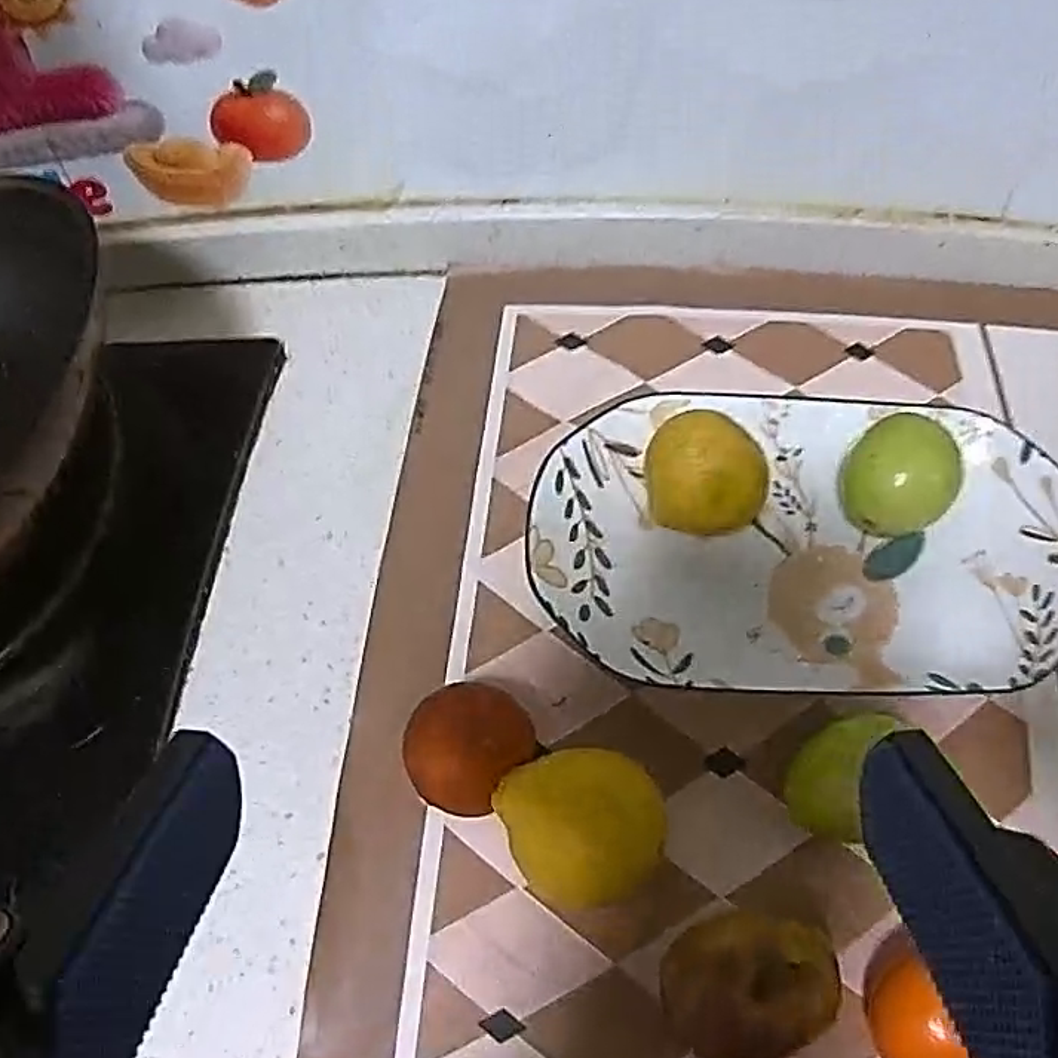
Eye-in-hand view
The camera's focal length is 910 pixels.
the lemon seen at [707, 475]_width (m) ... 0.06
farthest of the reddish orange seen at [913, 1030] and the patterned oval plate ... patterned oval plate
